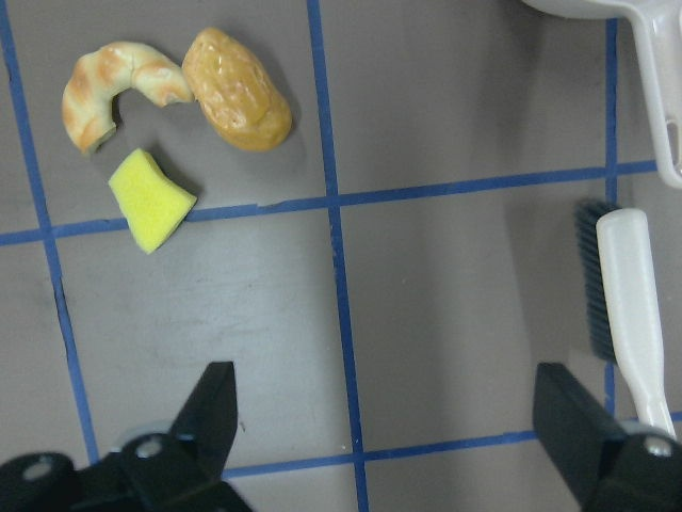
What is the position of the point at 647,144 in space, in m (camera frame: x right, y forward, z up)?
(0.264, 0.430, 0.097)

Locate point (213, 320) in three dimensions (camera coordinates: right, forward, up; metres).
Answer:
(-0.114, 0.426, -0.057)

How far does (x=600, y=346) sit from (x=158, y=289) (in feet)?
1.296

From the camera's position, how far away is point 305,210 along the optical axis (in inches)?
16.56

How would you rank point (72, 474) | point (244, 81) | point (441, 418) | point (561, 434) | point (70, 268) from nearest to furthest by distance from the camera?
point (72, 474) → point (561, 434) → point (244, 81) → point (70, 268) → point (441, 418)

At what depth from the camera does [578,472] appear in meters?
0.112

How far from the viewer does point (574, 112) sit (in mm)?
424

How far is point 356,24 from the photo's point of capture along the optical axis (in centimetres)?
40.6

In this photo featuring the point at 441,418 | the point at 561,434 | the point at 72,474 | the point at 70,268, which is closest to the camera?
the point at 72,474

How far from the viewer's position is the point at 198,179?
0.413 m

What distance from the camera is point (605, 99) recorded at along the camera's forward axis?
423mm

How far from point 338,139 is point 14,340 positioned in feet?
1.067

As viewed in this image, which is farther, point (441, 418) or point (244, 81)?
point (441, 418)

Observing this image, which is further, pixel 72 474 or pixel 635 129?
pixel 635 129

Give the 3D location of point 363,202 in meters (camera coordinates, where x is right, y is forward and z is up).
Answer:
(0.016, 0.421, 0.045)

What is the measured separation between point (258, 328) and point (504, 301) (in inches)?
8.58

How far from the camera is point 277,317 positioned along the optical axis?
42.8 centimetres

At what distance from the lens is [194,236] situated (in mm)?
418

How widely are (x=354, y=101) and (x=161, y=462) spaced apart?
14.39 inches

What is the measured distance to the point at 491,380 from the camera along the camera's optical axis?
44.3 centimetres

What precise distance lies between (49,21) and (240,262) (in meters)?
0.246

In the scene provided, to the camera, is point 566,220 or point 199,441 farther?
point 566,220

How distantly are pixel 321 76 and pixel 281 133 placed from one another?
6.9cm
